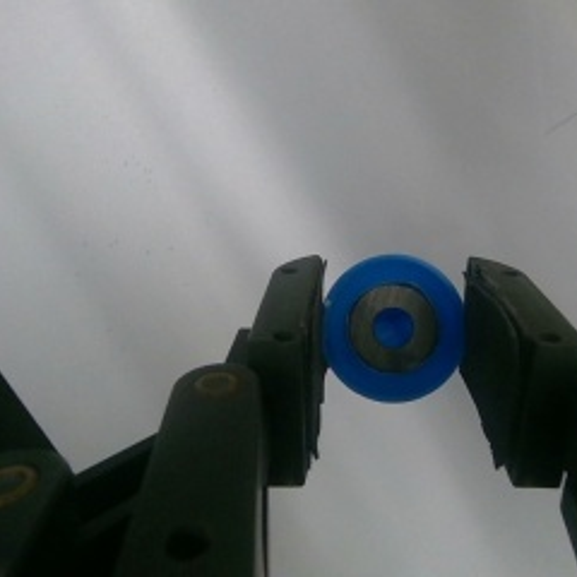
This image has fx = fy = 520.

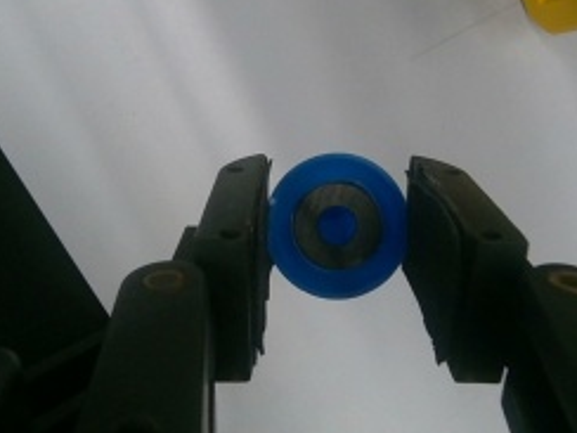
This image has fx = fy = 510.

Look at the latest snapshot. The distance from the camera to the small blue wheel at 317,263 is 8.9 cm.
